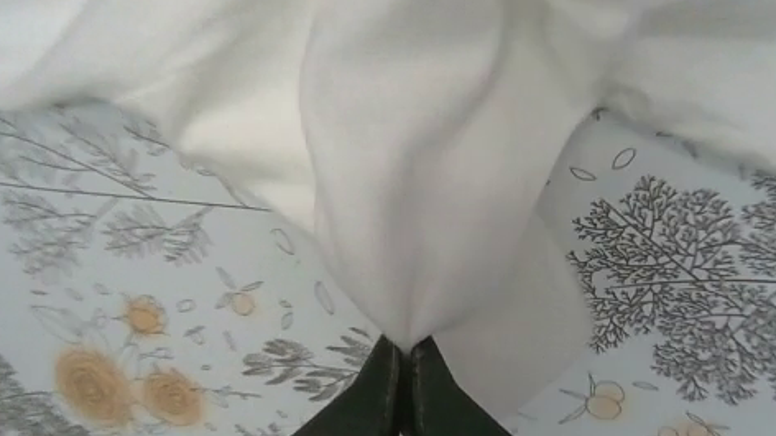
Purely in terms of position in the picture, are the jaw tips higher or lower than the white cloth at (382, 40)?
lower
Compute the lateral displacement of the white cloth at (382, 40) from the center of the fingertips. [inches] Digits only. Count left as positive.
0.3
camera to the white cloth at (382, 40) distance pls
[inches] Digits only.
6.9
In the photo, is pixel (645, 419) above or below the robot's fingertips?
below
